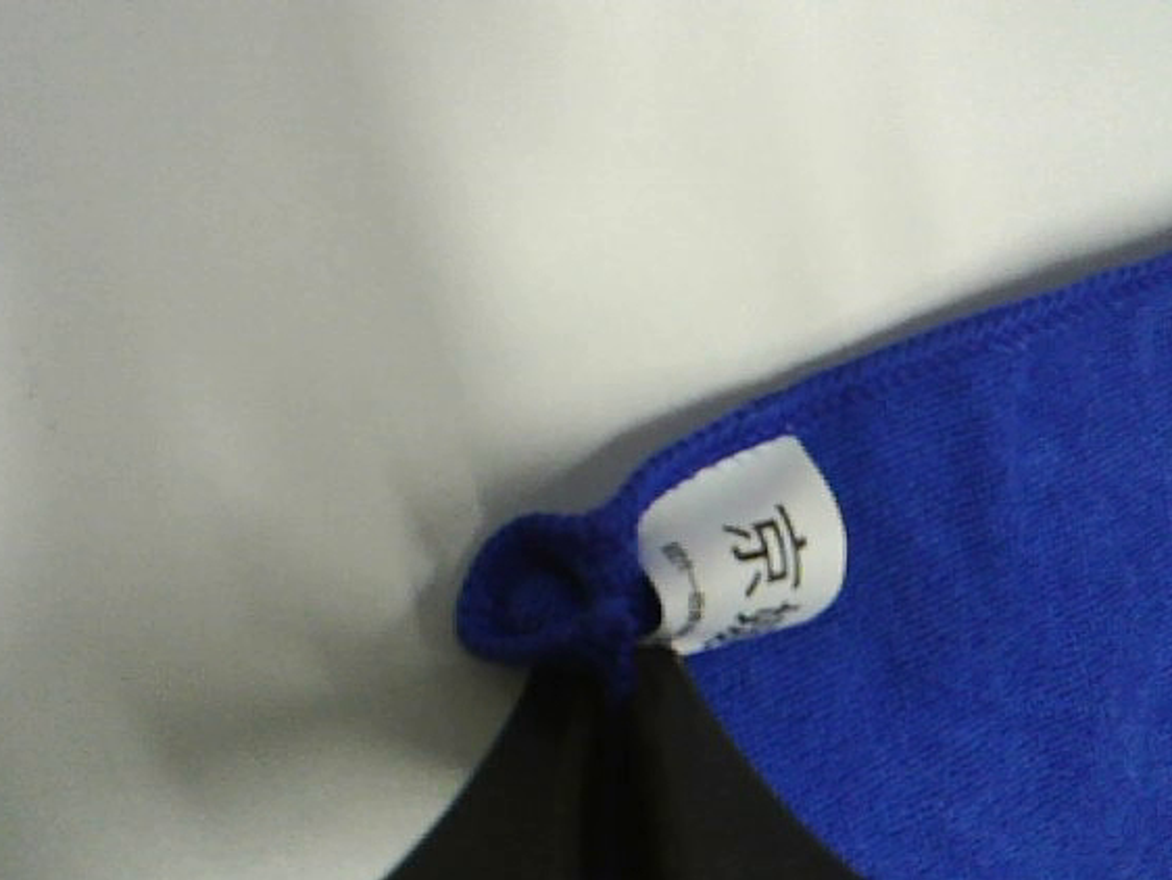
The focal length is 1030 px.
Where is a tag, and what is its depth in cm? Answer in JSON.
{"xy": [741, 547], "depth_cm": 12.1}
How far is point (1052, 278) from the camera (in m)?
0.15
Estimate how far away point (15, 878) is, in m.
0.10
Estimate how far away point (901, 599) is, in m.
0.14
